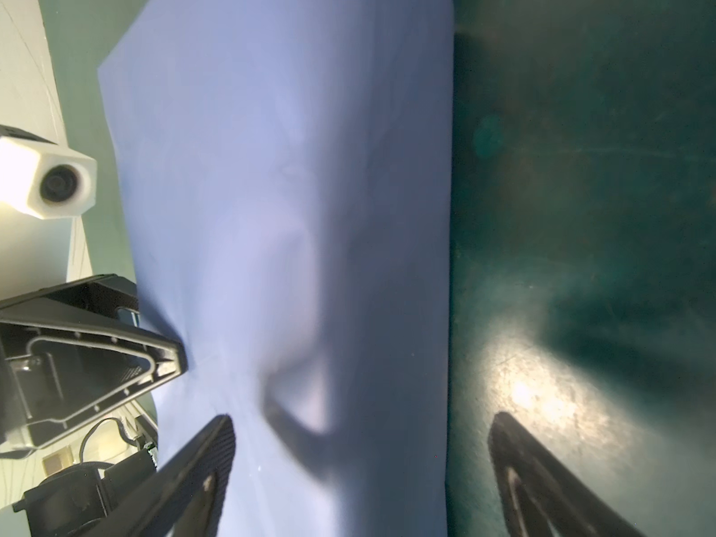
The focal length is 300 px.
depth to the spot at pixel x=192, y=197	10.7 cm
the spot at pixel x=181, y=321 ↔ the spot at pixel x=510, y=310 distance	14.9 cm
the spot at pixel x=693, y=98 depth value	8.4 cm
